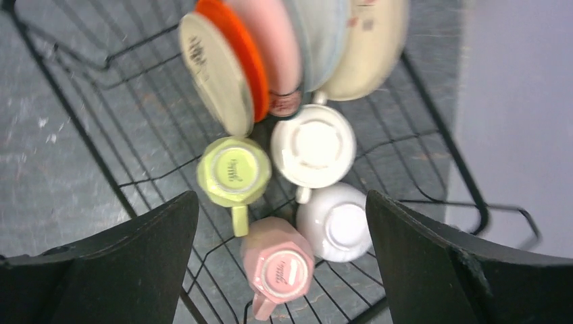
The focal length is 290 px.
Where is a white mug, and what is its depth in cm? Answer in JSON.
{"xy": [331, 216], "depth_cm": 36.1}
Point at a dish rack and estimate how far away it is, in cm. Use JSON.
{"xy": [116, 74], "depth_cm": 39.8}
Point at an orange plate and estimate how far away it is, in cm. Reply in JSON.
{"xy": [232, 25], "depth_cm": 28.7}
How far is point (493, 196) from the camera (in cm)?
44.0
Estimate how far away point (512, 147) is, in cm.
42.1
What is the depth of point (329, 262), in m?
0.438
